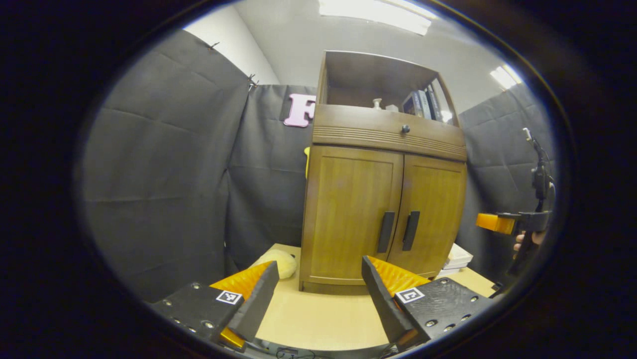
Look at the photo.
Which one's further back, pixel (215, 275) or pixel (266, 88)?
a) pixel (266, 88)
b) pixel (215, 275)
a)
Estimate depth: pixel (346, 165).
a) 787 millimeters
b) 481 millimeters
b)
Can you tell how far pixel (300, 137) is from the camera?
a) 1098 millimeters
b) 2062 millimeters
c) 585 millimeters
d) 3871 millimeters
a)
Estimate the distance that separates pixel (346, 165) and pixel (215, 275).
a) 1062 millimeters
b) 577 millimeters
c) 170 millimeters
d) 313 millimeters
a)
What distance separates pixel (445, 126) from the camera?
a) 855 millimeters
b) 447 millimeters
b)
